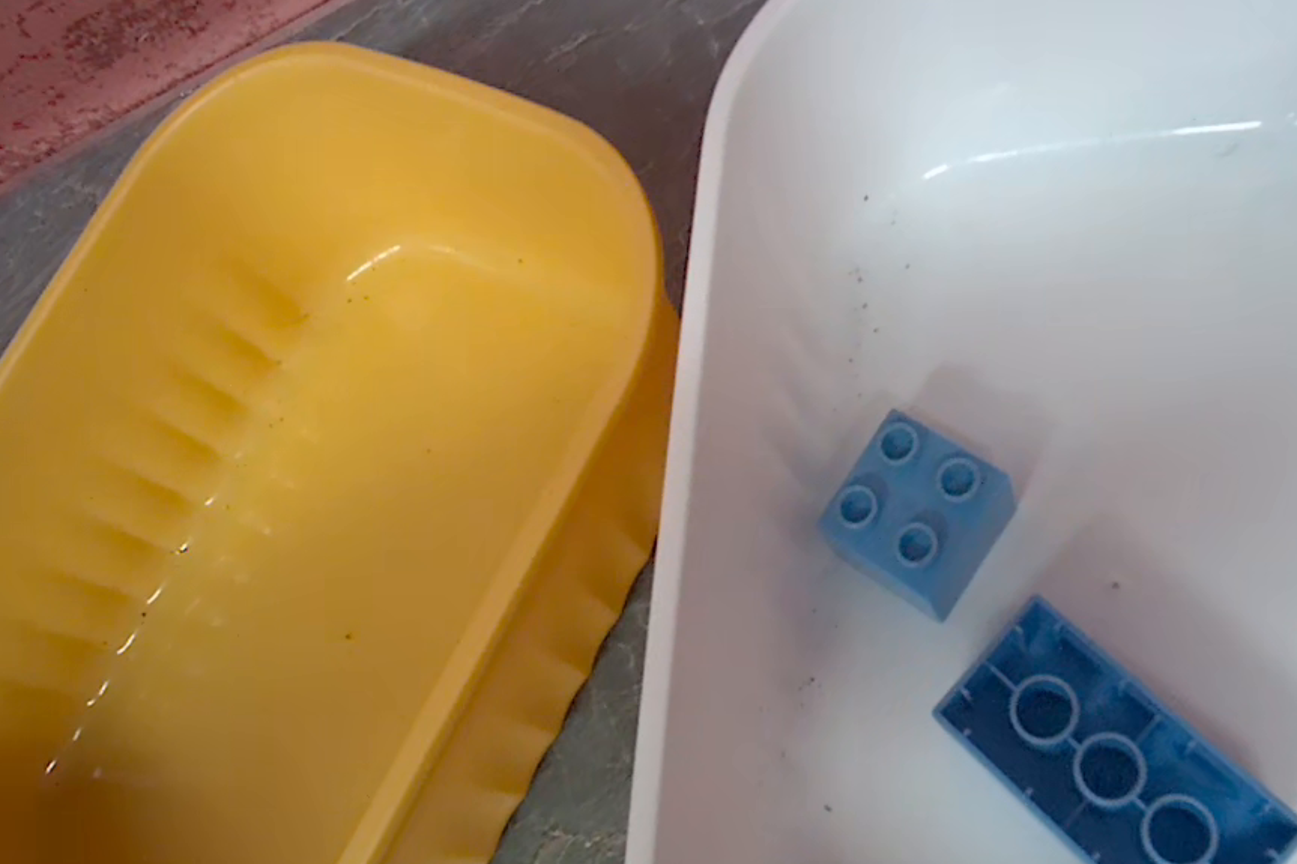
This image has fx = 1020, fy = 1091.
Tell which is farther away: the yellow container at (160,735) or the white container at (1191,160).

the yellow container

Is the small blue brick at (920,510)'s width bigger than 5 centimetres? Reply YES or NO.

NO

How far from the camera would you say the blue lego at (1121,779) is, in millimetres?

192 millimetres

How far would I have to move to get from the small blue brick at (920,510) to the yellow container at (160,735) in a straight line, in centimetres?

22.1 centimetres

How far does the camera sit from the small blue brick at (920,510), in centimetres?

22.1 centimetres

